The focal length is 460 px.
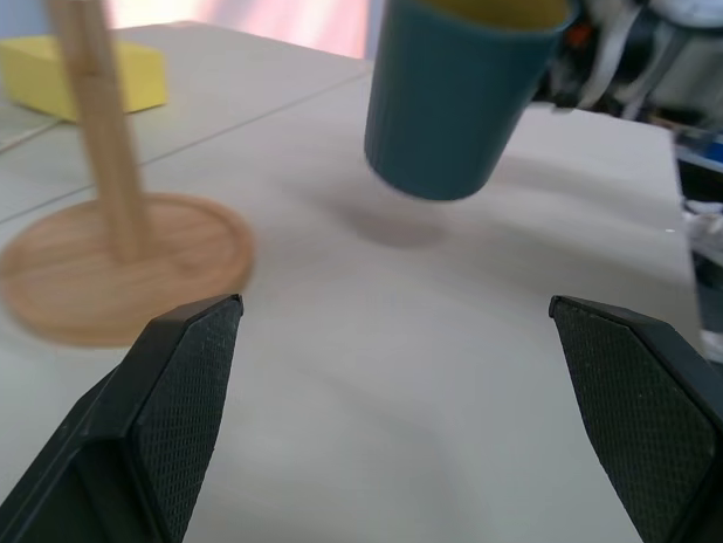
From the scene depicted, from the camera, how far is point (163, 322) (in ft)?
0.249

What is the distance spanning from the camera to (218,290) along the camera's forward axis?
9.01 inches

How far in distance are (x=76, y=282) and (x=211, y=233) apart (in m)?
0.074

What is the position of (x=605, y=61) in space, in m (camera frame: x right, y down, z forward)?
(0.146, -0.126, 0.276)

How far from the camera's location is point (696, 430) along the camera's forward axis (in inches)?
2.38

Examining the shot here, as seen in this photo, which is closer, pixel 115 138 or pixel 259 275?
pixel 115 138

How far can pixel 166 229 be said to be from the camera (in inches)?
10.44

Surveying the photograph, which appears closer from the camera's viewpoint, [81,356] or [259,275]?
[81,356]

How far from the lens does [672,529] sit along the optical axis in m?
0.063

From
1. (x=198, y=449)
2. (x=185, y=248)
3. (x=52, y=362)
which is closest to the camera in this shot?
(x=198, y=449)

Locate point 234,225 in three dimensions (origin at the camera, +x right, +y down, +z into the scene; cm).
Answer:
(-7.5, -2.7, 27.3)

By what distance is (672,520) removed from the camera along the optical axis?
0.208 ft

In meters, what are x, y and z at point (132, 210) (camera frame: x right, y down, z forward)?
(-0.113, -0.030, 0.226)

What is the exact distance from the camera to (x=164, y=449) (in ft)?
0.211

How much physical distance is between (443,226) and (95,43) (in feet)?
0.767

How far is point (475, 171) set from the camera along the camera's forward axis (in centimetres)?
25.3

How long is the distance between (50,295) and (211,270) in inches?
2.90

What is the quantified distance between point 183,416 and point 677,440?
72mm

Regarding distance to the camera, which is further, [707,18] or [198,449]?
[707,18]

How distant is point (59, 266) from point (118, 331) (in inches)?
2.24

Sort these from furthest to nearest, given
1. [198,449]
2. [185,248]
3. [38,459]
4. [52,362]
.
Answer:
[185,248] → [52,362] → [198,449] → [38,459]

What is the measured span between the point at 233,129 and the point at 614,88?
12.47 inches

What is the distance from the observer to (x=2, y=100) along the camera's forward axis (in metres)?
0.416
